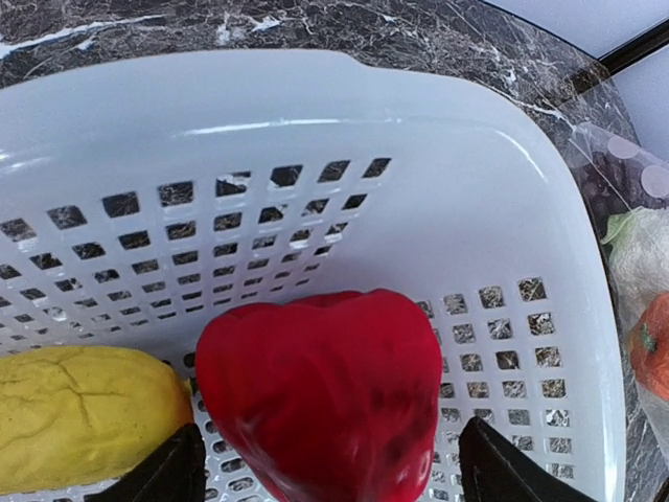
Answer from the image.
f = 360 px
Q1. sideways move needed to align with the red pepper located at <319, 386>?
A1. left 0.4 cm

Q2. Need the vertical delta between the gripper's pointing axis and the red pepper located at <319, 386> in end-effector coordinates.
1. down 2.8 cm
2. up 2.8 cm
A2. 2.

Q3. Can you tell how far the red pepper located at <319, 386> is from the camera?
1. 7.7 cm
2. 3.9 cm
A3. 1.

